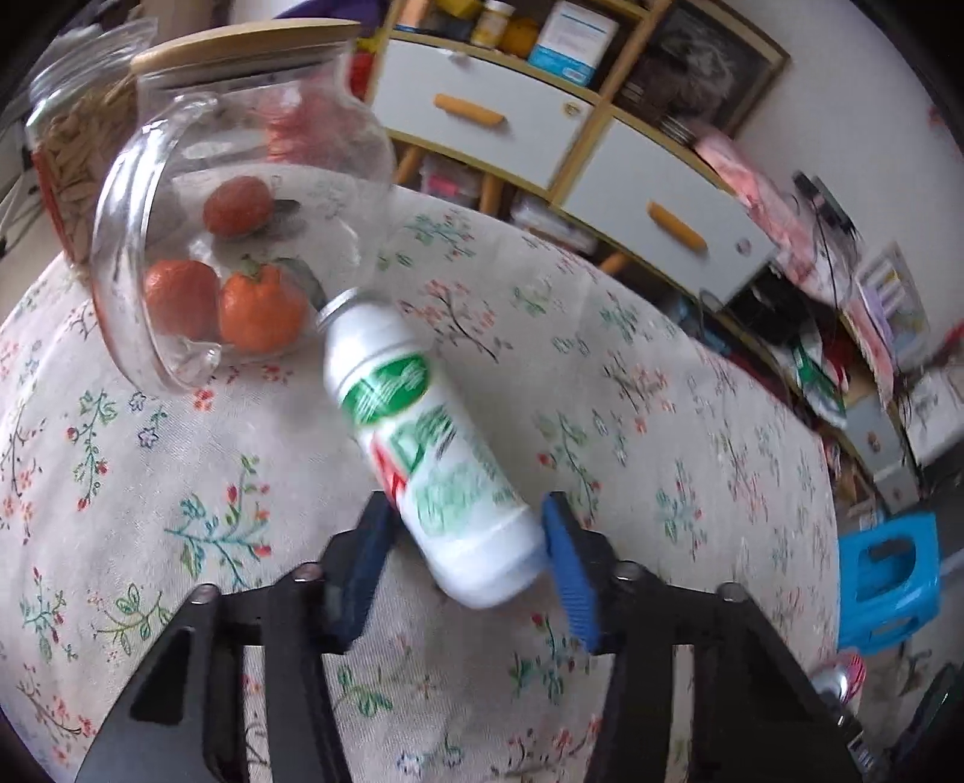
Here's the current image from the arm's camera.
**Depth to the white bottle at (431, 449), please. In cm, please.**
10.6 centimetres.

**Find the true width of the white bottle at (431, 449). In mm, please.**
35 millimetres.

